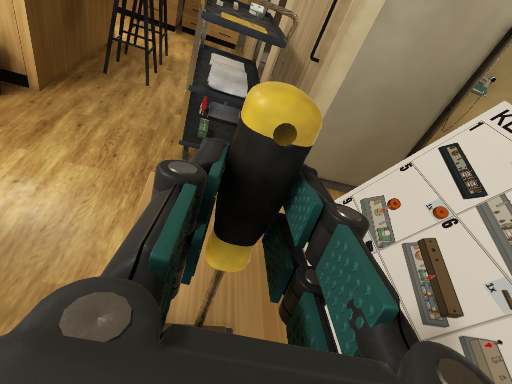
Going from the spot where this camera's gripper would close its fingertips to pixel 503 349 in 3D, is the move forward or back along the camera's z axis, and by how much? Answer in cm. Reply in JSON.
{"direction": "forward", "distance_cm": 8.1}

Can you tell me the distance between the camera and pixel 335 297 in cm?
7.6

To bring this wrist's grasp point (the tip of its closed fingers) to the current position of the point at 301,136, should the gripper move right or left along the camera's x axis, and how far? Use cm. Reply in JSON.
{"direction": "right", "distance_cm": 2.1}

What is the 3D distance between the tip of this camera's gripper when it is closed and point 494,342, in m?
0.238

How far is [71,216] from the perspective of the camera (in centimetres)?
122.2

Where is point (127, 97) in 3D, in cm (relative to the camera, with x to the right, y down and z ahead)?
(-101.7, -74.8, 215.0)

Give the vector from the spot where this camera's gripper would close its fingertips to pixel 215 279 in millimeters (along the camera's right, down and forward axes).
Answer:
(-21, 44, 38)

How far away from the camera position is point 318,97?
140.6cm

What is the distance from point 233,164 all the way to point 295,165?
26 mm

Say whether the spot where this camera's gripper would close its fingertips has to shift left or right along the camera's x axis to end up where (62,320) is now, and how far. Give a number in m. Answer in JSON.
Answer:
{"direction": "left", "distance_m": 0.019}

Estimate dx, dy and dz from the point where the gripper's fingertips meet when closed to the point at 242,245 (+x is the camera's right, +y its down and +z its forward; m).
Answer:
(-0.003, 0.018, 0.010)

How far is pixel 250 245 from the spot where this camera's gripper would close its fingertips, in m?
0.022

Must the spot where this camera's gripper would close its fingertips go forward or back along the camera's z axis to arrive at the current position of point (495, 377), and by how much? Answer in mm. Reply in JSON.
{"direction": "forward", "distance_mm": 75}

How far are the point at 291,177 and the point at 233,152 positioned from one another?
0.027 metres

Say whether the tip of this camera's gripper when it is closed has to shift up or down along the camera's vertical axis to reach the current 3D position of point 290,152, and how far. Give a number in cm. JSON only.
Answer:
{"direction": "up", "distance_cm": 2.5}

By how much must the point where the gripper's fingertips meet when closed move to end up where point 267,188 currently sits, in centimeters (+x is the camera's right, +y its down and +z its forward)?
(0.9, -1.1, -1.4)

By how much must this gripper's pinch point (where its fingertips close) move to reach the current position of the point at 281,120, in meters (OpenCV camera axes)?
(0.013, -0.035, -0.031)

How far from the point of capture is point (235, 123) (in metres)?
2.053

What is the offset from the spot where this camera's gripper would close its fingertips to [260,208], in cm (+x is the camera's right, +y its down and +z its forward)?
(0.6, -0.2, -0.8)

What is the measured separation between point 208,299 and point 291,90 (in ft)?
0.458
